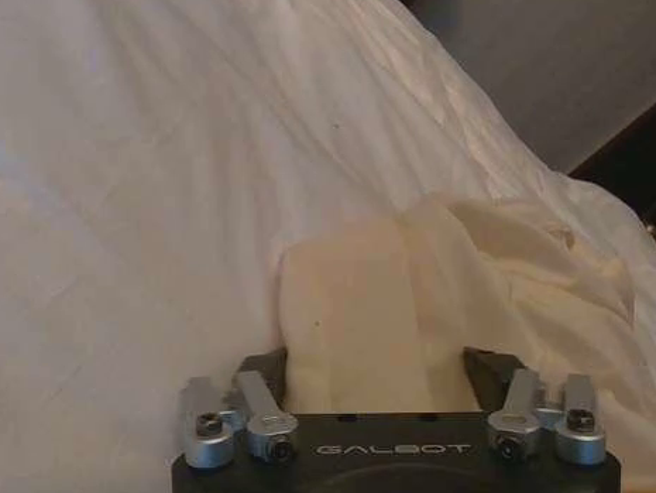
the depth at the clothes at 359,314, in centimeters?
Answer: 23.7 cm.
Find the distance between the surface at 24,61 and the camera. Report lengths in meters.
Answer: 0.190 m.
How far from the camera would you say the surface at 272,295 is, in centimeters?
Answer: 21.9 cm.
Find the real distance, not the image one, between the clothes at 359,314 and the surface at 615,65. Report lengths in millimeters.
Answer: 3688 mm.
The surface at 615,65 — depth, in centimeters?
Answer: 328.8 cm.
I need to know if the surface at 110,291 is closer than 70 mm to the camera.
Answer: No.
